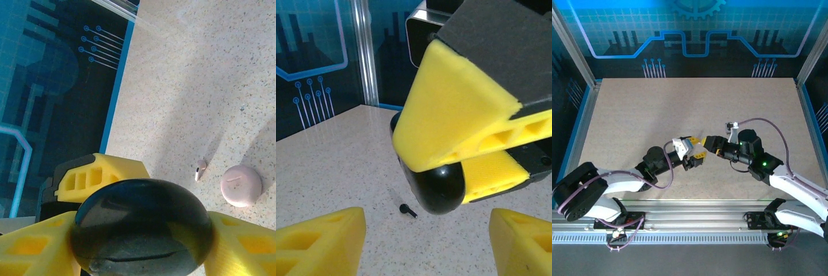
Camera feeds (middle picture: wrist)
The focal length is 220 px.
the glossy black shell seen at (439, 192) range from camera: 3.1 inches
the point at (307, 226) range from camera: 2.9 inches
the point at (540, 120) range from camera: 2.4 inches
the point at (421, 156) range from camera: 2.7 inches
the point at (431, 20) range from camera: 5.4 inches
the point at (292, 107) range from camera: 24.4 inches
